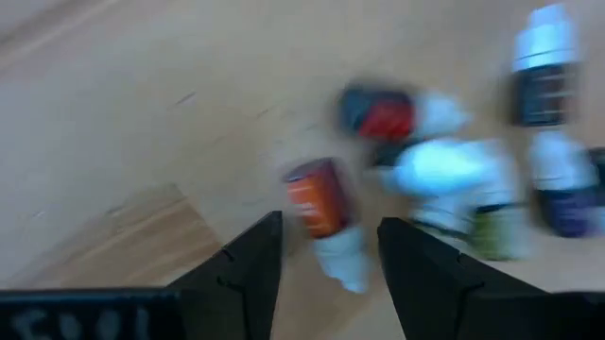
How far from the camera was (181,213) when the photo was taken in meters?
0.112

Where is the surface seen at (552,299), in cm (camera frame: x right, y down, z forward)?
(3.4, 1.7, 4.2)

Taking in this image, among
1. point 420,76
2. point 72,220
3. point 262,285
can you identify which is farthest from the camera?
point 420,76

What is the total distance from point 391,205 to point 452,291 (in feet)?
0.246

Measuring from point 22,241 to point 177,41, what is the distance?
3.26 inches

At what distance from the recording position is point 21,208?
9.6 centimetres

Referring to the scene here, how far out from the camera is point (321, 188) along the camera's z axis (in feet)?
0.345

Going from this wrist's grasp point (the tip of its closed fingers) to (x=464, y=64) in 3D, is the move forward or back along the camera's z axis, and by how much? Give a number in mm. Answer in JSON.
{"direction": "forward", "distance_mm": 40}

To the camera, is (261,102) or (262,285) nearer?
(262,285)

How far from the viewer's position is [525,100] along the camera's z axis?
13.4cm

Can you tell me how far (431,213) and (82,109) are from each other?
128mm

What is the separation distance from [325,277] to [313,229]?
30 millimetres

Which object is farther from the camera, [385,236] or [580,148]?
[580,148]

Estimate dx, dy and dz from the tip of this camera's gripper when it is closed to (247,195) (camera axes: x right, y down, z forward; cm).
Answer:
(-3.3, -1.0, 1.0)

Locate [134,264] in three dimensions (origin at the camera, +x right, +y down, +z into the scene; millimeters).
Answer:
(-61, 33, 108)

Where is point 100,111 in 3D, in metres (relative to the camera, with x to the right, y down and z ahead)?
(-0.068, -0.020, 0.101)

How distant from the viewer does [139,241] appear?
0.108 metres

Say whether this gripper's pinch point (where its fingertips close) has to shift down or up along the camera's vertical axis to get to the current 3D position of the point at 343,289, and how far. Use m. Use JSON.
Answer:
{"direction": "down", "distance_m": 0.031}

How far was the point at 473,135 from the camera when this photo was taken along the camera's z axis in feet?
0.495

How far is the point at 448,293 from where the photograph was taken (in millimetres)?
65

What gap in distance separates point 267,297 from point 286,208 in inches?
1.77

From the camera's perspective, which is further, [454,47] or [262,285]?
[454,47]

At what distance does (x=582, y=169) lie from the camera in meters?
0.137

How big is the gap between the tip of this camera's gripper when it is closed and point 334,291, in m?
0.038

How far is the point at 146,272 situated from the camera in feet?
0.358

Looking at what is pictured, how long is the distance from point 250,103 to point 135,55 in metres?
0.042

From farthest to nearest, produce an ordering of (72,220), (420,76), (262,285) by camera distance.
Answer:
(420,76) > (72,220) > (262,285)
